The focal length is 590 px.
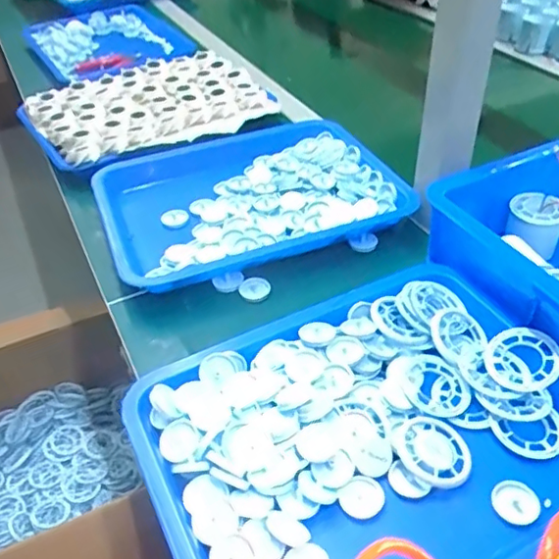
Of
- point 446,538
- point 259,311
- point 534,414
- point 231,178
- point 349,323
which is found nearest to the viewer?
point 446,538

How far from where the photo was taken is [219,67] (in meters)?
0.97

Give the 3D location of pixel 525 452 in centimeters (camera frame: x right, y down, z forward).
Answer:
(18.5, 13.0, 44.3)

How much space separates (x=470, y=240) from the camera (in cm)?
56.1

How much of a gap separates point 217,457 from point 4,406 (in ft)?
2.63

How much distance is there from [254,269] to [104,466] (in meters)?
0.60

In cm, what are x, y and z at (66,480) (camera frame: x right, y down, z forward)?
(-36.4, 34.2, 100.5)

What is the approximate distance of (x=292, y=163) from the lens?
2.471 ft

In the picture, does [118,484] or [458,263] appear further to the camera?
[118,484]

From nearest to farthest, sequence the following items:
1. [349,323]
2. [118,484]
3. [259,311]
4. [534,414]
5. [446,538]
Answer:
[446,538] < [534,414] < [349,323] < [259,311] < [118,484]

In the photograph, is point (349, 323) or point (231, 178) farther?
point (231, 178)

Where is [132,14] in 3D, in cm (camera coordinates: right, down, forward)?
(-32.4, -58.6, 130.2)

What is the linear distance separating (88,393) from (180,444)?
2.473 ft

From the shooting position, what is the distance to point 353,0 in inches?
62.88

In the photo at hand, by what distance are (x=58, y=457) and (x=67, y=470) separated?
3.3 cm

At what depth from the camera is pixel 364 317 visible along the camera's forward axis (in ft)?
1.73

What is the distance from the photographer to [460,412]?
1.542 feet

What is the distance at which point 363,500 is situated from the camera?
16.44 inches

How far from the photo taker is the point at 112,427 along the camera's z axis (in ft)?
3.57

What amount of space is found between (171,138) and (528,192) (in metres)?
0.46

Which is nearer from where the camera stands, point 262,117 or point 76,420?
point 262,117

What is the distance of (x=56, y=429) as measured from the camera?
1067 millimetres

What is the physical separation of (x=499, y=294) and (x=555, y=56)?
0.71 m
